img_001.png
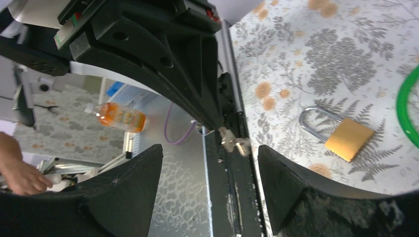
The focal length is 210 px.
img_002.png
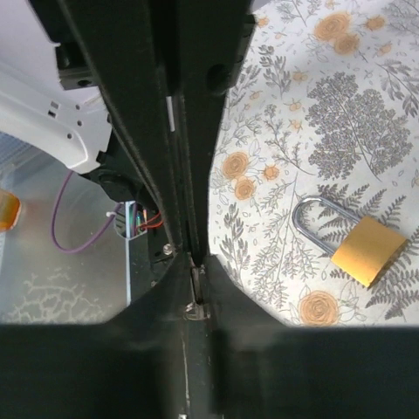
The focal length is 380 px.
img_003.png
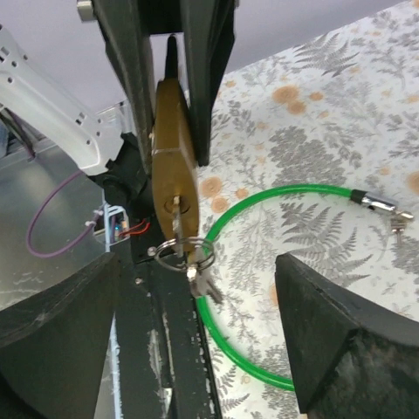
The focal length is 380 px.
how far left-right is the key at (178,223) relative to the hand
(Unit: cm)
left: 0.7 centimeters
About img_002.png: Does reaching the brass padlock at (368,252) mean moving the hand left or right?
right
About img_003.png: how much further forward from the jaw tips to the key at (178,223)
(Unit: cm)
0.7 centimeters
